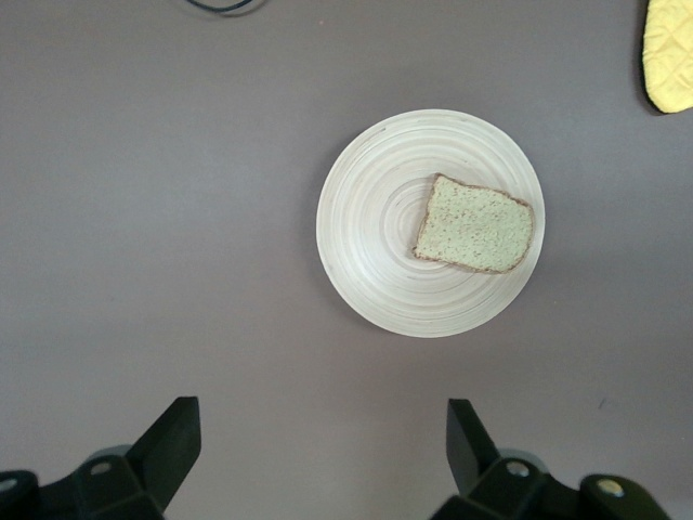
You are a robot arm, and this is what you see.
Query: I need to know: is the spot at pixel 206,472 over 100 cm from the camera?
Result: no
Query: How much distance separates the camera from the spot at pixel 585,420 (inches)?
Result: approximately 25.1 in
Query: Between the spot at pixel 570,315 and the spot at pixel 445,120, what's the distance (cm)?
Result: approximately 33.7 cm
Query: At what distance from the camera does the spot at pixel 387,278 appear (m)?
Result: approximately 0.588 m
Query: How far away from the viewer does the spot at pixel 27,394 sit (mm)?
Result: approximately 638 mm
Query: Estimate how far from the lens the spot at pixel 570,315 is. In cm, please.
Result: approximately 61.4 cm
